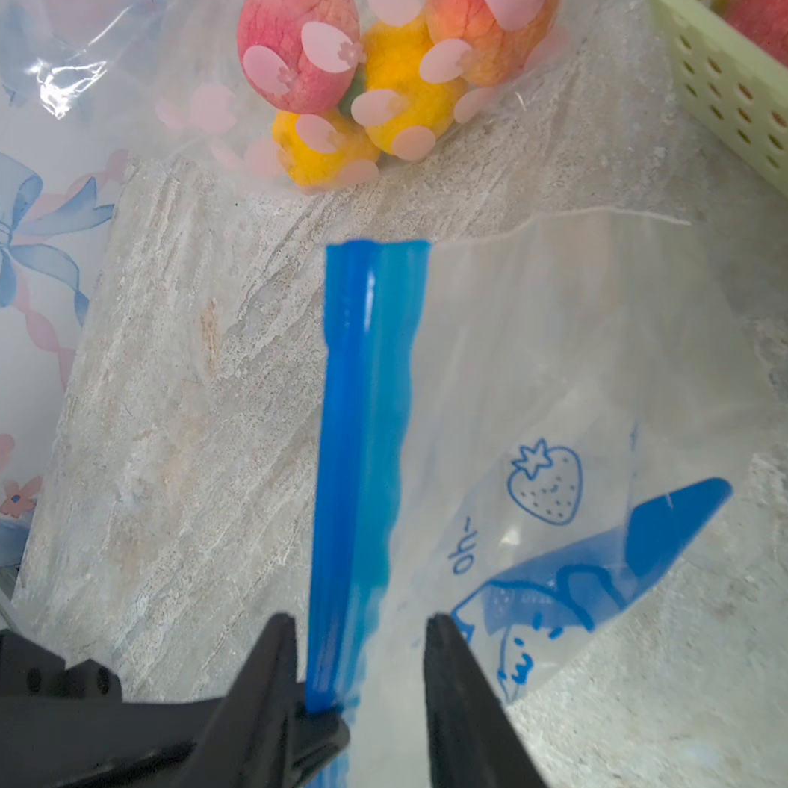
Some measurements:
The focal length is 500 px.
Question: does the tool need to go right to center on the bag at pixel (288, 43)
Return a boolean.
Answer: false

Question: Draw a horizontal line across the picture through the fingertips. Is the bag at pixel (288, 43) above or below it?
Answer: above

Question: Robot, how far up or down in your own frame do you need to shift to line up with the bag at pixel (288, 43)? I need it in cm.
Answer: 10.5 up

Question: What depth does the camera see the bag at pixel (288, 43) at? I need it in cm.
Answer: 23.1

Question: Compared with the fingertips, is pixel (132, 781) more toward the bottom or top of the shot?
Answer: bottom

